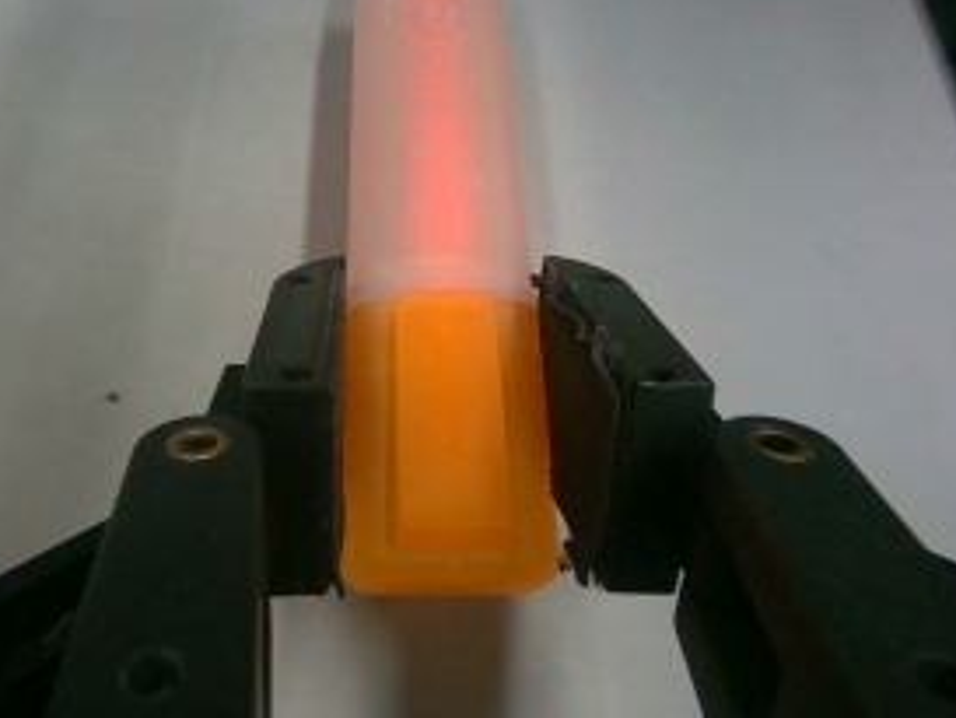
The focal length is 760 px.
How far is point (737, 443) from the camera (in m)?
0.070
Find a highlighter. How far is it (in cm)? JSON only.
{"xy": [446, 453], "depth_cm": 7.6}
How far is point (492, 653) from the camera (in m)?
0.109
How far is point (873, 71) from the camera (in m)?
0.163
